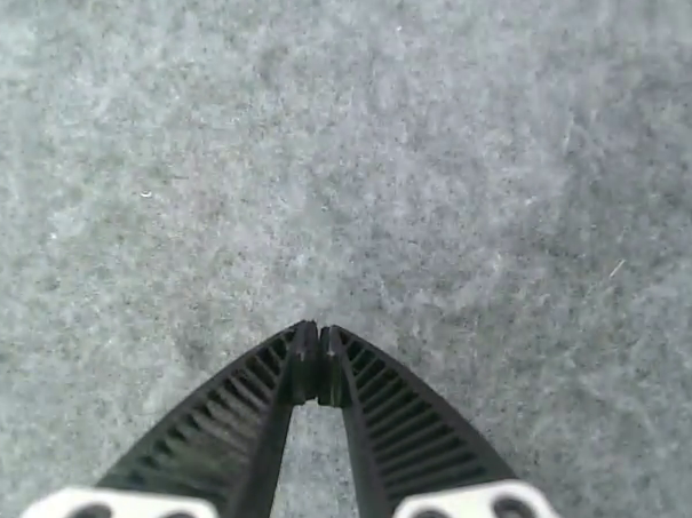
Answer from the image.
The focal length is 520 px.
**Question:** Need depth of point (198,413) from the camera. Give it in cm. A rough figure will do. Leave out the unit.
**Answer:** 10

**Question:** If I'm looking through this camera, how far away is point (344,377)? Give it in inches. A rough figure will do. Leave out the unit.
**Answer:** 5

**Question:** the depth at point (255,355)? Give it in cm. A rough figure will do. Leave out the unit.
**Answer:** 12

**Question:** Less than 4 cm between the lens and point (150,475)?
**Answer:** No

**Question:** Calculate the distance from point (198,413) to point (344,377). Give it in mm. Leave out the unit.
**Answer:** 32

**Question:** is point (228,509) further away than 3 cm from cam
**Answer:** Yes

